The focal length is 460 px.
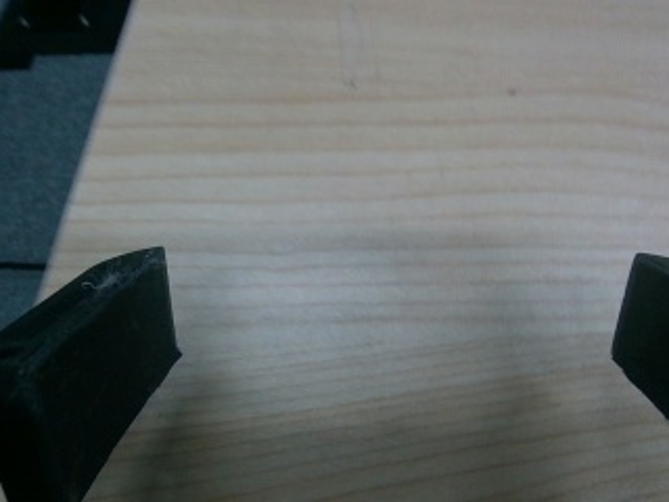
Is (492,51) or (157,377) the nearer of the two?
(157,377)

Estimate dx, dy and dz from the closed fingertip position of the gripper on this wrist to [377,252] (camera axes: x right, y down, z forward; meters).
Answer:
(-0.002, -0.007, 0.008)

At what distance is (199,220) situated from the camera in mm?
127

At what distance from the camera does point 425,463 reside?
9.6 centimetres

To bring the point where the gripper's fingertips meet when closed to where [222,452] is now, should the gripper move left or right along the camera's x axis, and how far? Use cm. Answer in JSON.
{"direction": "left", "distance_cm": 3.8}

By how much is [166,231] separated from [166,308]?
0.043m

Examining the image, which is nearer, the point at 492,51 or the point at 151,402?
the point at 151,402

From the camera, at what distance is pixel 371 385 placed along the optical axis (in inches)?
4.11

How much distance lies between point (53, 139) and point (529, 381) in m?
1.020

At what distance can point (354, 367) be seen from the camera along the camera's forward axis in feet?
0.350

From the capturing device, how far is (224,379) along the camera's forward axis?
10.6 centimetres

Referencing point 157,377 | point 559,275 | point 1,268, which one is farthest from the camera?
point 1,268

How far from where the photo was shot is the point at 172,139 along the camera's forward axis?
5.55 inches

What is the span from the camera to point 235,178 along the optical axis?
0.438 ft

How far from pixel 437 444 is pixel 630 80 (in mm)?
142

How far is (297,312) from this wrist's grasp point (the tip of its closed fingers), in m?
0.024

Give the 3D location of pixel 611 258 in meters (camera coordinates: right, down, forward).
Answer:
(0.075, 0.002, 0.120)

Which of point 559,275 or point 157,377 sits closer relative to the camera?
point 157,377

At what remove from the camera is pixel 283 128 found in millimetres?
143

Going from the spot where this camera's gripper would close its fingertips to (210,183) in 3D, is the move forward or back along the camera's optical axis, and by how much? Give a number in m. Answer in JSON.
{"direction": "forward", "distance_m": 0.020}

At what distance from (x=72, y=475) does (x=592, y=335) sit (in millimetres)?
110

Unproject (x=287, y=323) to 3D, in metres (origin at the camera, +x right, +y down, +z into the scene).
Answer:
(-0.011, 0.018, 0.112)

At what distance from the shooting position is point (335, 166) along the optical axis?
13.5cm

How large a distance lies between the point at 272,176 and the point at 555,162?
8.6 centimetres

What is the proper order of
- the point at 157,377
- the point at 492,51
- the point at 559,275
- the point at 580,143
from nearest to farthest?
the point at 157,377 → the point at 559,275 → the point at 580,143 → the point at 492,51

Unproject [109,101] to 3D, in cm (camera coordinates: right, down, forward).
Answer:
(-7.3, -4.9, 15.0)

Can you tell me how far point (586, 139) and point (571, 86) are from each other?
2.4 centimetres
